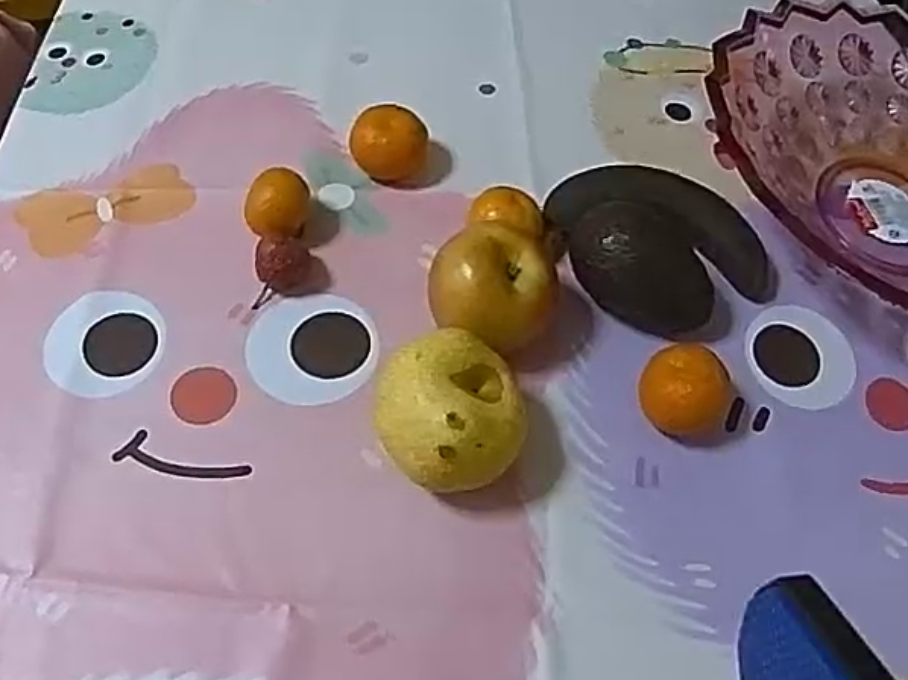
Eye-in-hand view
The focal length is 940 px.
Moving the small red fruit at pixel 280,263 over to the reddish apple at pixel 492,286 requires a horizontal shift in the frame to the right.
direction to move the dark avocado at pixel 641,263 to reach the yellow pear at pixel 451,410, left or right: left
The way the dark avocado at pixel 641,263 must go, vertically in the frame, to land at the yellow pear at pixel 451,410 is down.
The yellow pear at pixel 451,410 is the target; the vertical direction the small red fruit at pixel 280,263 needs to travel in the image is down.
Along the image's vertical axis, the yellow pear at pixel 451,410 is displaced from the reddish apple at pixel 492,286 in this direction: down.
